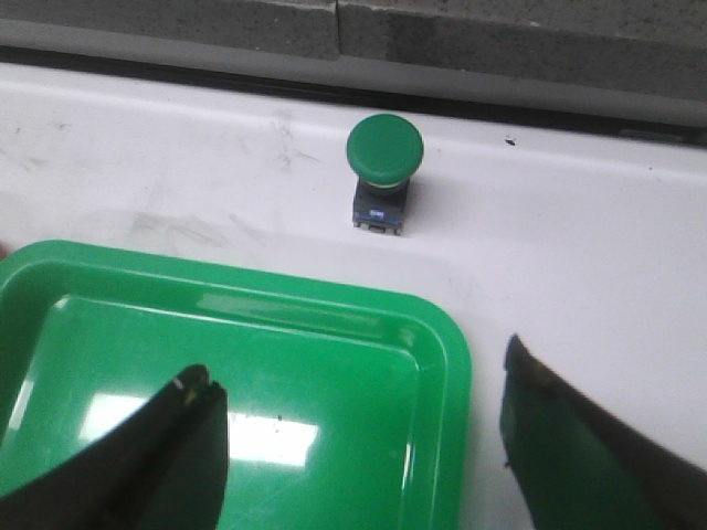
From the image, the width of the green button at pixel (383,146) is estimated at 3.6 centimeters.
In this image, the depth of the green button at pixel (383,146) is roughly 26.3 centimeters.
